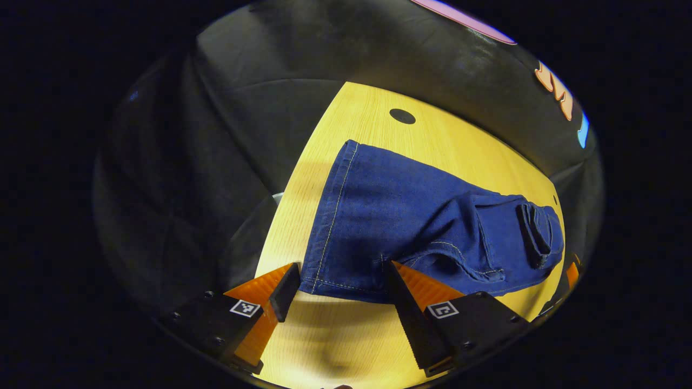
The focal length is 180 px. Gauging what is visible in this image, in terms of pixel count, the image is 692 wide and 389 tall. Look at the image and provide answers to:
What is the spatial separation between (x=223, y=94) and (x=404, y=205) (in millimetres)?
437

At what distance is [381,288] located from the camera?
135 millimetres

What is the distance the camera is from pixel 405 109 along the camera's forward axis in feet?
0.943

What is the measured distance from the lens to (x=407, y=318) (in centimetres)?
7.5

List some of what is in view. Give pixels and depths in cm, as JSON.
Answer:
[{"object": "cuffs", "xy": [330, 216], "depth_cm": 16.1}]

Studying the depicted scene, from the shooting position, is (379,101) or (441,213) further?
(379,101)

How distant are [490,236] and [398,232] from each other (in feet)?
0.466

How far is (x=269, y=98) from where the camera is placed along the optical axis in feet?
1.023

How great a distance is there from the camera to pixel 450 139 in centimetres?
27.0

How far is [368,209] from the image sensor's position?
0.555 feet

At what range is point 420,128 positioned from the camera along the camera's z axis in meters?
0.263

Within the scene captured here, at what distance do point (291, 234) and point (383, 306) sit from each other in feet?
0.380

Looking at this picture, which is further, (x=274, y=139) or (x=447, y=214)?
(x=274, y=139)

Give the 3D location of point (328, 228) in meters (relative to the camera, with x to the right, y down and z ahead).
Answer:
(-0.016, 0.032, 0.155)

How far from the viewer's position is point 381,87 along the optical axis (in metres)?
0.316

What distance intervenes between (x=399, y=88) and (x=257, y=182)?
546mm

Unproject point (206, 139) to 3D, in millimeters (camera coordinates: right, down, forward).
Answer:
(-327, -157, 287)

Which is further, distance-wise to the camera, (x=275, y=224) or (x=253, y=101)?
(x=253, y=101)
